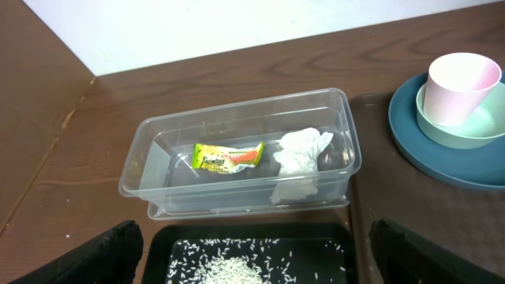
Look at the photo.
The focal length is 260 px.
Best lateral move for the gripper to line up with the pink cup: right.
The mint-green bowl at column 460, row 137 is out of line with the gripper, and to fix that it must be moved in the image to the left.
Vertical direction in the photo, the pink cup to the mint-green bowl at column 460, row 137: down.
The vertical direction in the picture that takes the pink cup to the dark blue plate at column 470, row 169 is down.
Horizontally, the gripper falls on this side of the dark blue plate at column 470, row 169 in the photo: left
